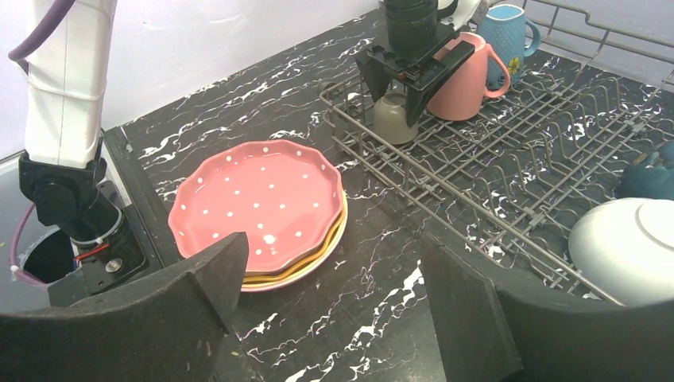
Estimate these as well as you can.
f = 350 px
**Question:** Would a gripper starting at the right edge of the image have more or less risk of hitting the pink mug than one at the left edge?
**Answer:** more

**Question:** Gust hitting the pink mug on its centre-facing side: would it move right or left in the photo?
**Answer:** right

